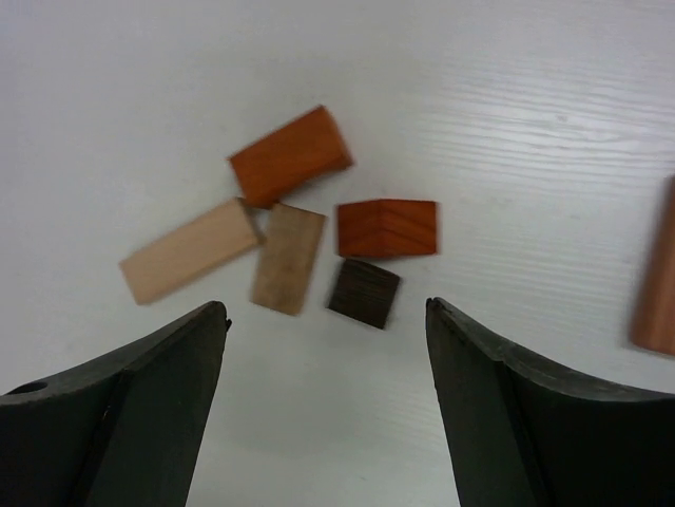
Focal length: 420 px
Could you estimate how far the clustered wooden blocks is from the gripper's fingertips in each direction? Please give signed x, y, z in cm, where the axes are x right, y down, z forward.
(-2.2, -7.2, 6.8)
